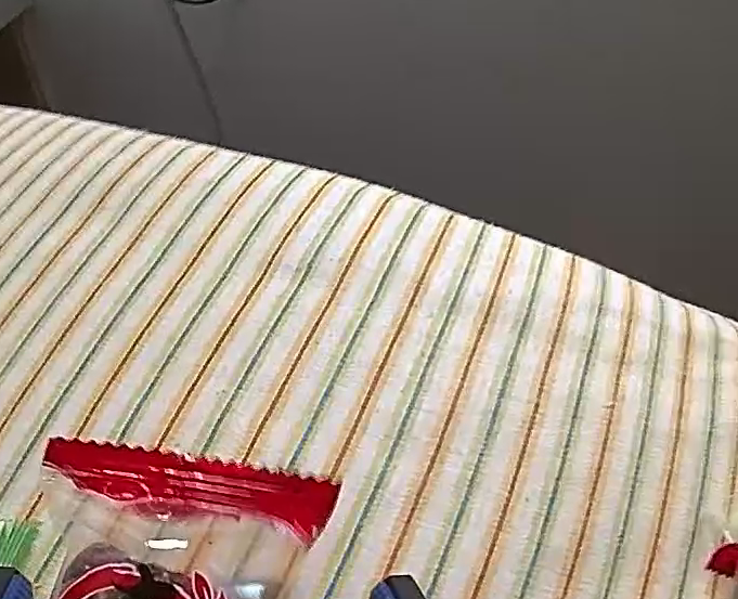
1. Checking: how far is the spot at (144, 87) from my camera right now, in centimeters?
60.6cm.
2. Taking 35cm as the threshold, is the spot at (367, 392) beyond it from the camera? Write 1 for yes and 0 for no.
0
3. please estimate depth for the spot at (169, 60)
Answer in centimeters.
57.6cm.
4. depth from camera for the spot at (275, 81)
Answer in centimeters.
57.0cm.
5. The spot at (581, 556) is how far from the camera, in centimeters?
13.5cm.
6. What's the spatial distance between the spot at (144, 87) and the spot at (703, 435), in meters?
0.590m.
